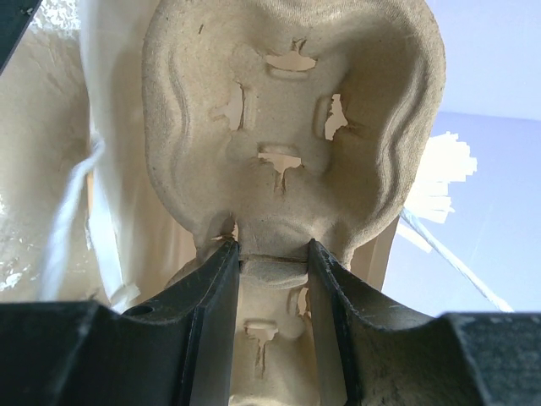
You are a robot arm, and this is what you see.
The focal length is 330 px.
Who's farther from the camera here, pixel x=502, y=208 or pixel x=281, y=90?
Answer:
pixel x=502, y=208
If you measured from the camera, would pixel x=264, y=15 or pixel x=192, y=371 be closer?
Answer:
pixel x=192, y=371
Estimate how far from the lens pixel x=317, y=319 is.
Answer:
0.111 meters
How far is pixel x=317, y=319 to pixel x=264, y=15?
Answer:
0.101 meters
Now find how far pixel x=192, y=371 is from pixel x=502, y=208.
Answer:
0.751 meters
Please report the distance between the lens and pixel x=319, y=33.
Answer:
0.116 meters
Find the real distance, not the image one, between pixel x=319, y=33 and pixel x=281, y=90.
Answer:
0.033 meters
Does pixel x=202, y=95 sit beyond the 0.28 meters mark from the camera?
Answer:
nope
